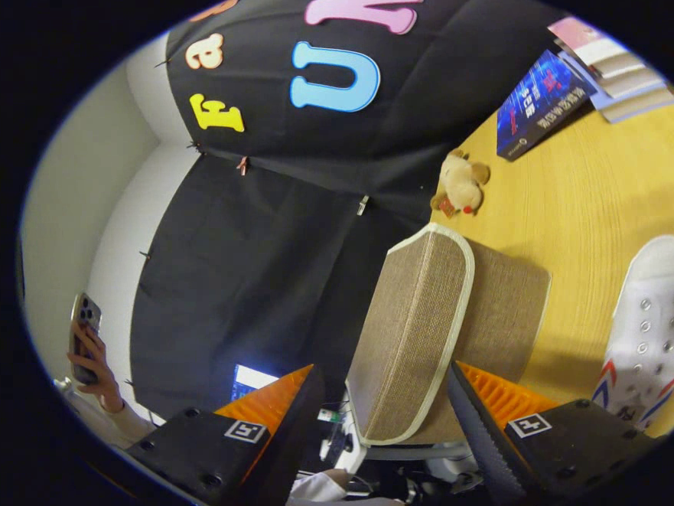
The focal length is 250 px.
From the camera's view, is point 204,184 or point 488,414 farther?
point 204,184

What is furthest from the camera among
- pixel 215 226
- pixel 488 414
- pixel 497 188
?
pixel 215 226

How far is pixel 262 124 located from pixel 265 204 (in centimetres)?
48.8

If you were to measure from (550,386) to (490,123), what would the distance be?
0.703 m

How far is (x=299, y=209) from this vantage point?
4.150 ft

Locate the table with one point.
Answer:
(602,197)

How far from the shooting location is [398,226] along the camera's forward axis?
45.45 inches

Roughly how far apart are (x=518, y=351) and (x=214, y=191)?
1598mm

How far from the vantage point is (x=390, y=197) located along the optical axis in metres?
1.154

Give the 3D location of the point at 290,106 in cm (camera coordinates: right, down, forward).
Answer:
(-22.0, -66.7, 83.2)

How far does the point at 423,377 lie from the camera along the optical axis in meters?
0.185

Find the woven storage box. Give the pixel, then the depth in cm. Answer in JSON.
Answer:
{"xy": [441, 328], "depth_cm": 19.2}

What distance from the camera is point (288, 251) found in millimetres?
1199

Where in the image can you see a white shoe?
[652, 328]

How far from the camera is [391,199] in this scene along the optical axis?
3.782 feet

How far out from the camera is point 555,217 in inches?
9.25

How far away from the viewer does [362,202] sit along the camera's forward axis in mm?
1201

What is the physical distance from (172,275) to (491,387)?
1502mm

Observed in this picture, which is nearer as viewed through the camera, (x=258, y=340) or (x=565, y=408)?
(x=565, y=408)

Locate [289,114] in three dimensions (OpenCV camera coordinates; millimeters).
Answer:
(-229, -657, 889)
